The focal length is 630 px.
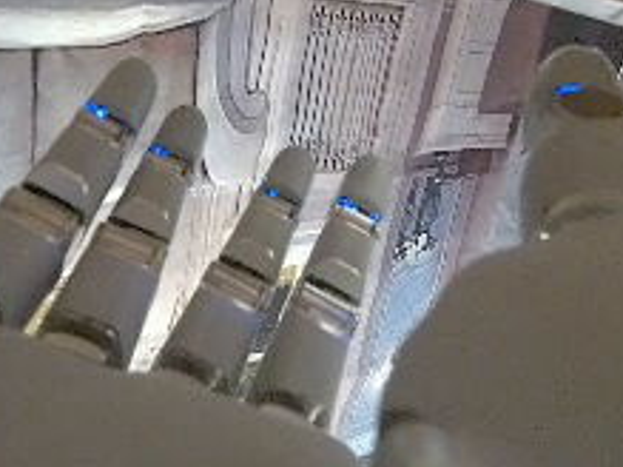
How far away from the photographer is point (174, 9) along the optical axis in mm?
566

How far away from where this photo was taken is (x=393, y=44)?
77.1 centimetres

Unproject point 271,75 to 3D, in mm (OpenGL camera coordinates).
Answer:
(-45, 157, -672)

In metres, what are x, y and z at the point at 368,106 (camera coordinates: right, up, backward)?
(0.067, 0.145, -0.782)

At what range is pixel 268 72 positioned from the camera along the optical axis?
0.668 m

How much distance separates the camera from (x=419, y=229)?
960mm

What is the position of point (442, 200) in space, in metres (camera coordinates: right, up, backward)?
(0.193, 0.047, -0.967)

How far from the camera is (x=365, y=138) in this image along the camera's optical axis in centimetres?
80.2

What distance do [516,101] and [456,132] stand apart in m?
0.143

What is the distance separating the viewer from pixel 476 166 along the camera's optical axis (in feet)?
3.256

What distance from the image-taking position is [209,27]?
1.963 feet

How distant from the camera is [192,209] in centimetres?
68.4

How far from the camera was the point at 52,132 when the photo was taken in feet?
1.741
